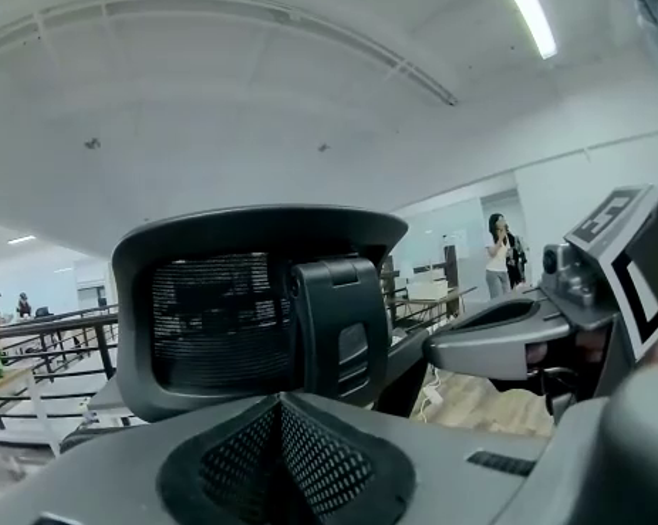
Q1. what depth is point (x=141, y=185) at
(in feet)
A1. 9.1

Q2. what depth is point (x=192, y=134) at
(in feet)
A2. 8.1

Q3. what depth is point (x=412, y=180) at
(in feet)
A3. 11.7

